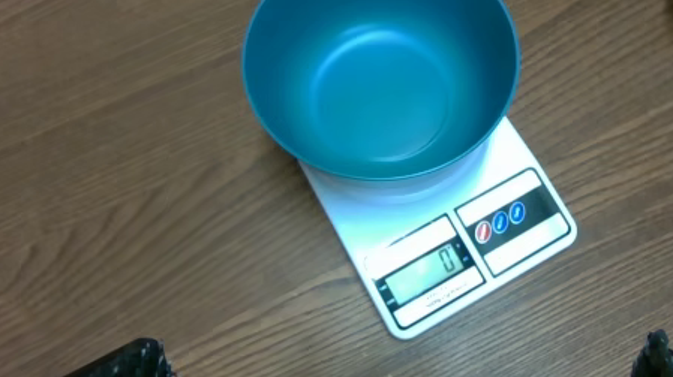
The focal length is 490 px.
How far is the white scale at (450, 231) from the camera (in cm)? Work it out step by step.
Actual size: about 15.2 cm
Edge pixels: (349, 256), (532, 154)
Apparent size = sqrt((532 - 349)^2 + (256 - 154)^2) = 210 px
Depth = focal length * actual size / apparent size = 490 * 15.2 / 210 = 35.5 cm
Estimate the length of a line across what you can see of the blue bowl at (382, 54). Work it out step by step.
Actual size: about 16.6 cm
Edge pixels: (243, 60), (519, 60)
Apparent size = 519 - 243 = 276 px
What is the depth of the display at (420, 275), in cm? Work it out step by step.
Actual size: about 5.1 cm
Edge pixels: (391, 292), (456, 255)
Apparent size = sqrt((456 - 391)^2 + (292 - 255)^2) = 75 px
Depth = focal length * actual size / apparent size = 490 * 5.1 / 75 = 33.3 cm
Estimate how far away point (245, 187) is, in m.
0.373
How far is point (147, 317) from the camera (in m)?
0.341
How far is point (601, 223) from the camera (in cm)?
36.5
